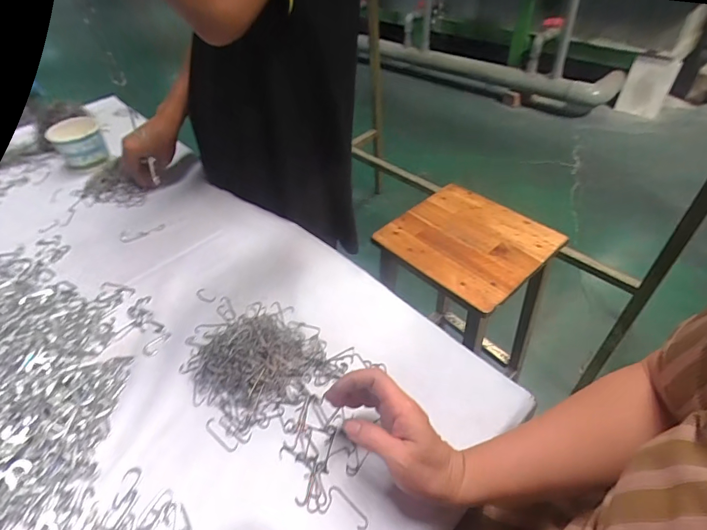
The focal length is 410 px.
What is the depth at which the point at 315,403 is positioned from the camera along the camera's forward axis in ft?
1.434

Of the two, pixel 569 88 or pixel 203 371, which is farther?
pixel 569 88

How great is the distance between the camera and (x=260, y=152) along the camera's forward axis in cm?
58.2

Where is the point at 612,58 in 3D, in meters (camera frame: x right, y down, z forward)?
(1.380, -1.098, 2.189)

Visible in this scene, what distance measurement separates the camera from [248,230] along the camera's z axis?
0.620 metres

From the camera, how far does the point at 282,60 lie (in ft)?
1.601

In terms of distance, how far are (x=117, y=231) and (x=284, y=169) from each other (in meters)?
0.304

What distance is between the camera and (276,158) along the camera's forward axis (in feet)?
1.944

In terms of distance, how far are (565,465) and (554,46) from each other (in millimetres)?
2481

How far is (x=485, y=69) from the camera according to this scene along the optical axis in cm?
240.0

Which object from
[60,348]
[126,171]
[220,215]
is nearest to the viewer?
[60,348]

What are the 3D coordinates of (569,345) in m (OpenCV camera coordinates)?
(0.790, 0.295, 1.503)

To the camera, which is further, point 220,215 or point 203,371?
point 220,215

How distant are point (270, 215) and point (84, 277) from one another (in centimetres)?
28.3

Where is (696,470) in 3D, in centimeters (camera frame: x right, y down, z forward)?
(17.5, 10.5, 21.0)

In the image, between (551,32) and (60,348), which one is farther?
(551,32)

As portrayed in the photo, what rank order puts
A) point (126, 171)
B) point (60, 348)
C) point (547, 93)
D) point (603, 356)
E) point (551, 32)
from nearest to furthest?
point (60, 348) → point (126, 171) → point (603, 356) → point (551, 32) → point (547, 93)

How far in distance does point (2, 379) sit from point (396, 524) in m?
0.454

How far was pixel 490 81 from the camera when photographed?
96.96 inches

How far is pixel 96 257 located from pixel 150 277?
0.371 feet

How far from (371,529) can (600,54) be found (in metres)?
2.586

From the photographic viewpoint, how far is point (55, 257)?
2.081 ft

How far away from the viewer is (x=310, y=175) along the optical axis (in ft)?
2.097
